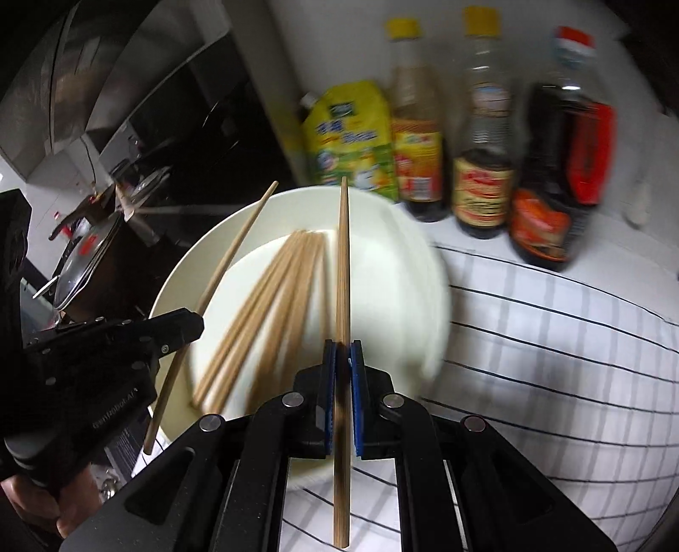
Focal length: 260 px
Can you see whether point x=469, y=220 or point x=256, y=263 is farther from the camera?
Looks like point x=256, y=263.

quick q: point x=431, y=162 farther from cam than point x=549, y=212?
yes

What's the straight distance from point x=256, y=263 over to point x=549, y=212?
Somewhere around 32.6 cm.

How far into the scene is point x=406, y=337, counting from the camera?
The camera is 21.1 cm from point x=406, y=337.

